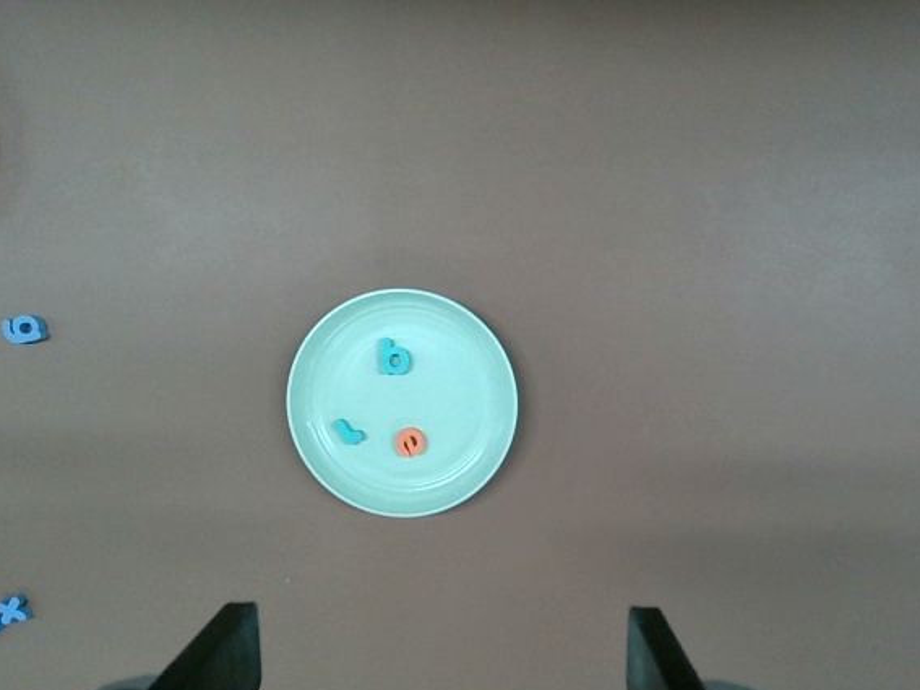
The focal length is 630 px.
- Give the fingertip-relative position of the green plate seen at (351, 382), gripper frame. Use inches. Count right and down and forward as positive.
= -4.3, -0.9, 15.7
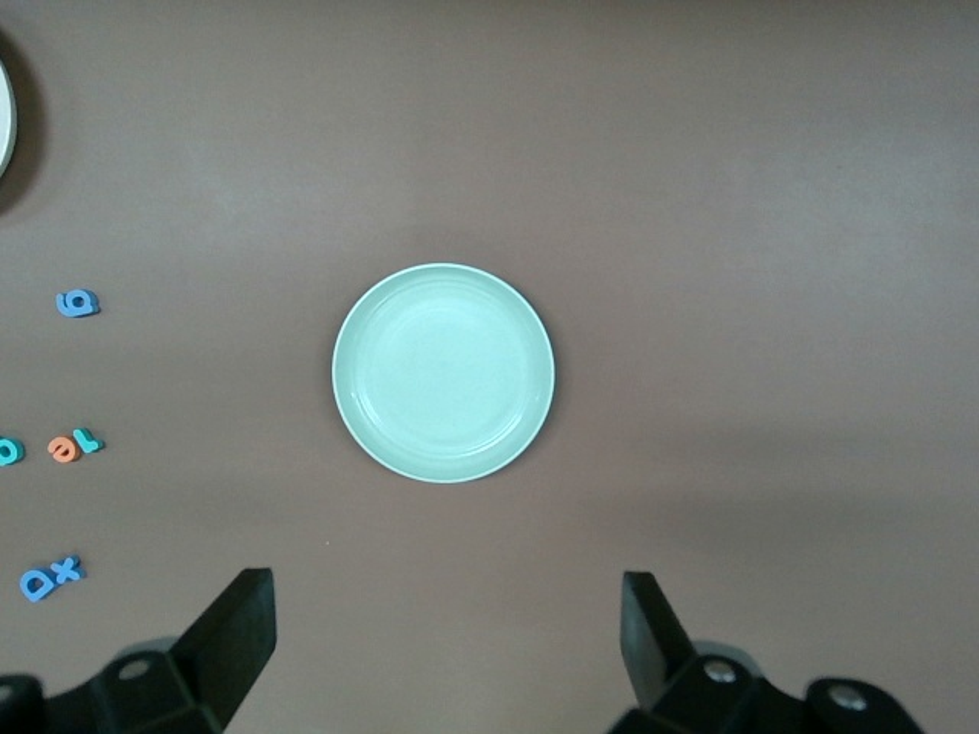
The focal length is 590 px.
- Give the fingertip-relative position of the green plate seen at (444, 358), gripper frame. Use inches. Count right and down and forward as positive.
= -1.2, -1.0, 15.2
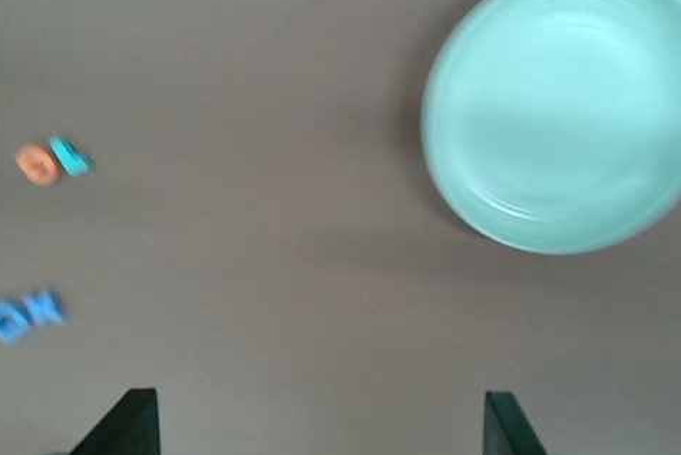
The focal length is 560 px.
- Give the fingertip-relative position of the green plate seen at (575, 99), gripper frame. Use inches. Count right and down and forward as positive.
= 6.4, -4.1, 9.3
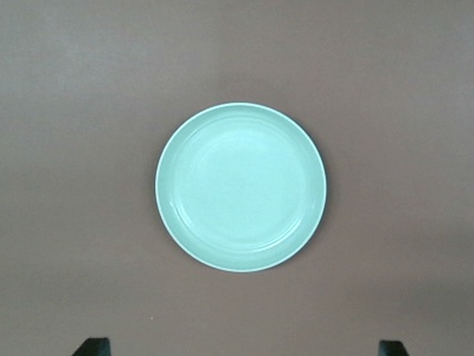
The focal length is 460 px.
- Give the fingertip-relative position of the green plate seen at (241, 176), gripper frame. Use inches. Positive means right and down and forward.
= -1.2, -1.0, 15.2
